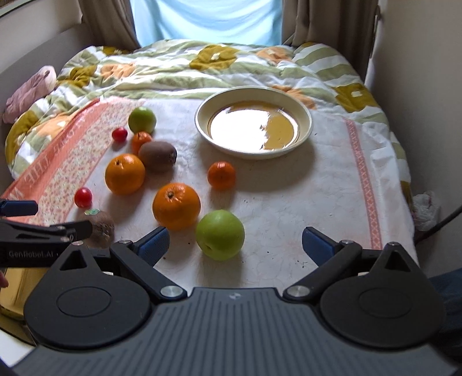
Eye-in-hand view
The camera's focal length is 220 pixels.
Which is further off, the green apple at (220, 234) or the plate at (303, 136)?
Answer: The plate is farther.
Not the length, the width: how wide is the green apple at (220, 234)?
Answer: Approximately 0.052 m.
